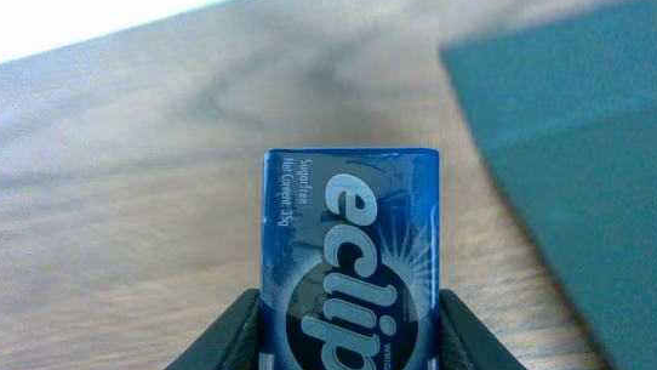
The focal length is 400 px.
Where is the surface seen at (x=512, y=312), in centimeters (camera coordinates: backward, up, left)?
(-19.9, -6.5, -9.4)

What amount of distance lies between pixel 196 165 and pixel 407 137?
0.14m

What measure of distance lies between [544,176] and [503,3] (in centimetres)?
13.1

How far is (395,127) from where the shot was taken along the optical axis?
0.24 meters

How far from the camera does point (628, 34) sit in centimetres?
23.6

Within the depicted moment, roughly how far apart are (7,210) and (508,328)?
31.7 centimetres

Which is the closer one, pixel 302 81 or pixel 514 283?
pixel 514 283

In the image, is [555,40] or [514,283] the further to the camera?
[555,40]

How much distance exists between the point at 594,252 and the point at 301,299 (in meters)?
0.18

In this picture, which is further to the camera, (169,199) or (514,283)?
(169,199)

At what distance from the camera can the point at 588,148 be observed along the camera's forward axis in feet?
0.70

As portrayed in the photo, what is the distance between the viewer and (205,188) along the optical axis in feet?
0.82

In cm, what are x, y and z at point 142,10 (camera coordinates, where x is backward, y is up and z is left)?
(-31.3, 13.9, 14.8)

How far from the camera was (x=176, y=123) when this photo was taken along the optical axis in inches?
10.67

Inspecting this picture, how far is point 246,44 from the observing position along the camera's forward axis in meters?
0.28

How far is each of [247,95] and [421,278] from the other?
0.724 ft

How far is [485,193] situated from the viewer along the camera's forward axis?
221 millimetres

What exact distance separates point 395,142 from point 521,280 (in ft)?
0.34

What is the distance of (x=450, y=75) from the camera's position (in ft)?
0.81

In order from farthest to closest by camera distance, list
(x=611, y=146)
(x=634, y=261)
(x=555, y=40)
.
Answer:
(x=555, y=40) > (x=611, y=146) > (x=634, y=261)

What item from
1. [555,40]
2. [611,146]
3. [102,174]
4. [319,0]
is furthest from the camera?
[319,0]

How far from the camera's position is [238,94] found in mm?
271

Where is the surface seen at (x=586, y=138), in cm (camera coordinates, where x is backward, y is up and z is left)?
(-21.6, 2.6, -14.7)
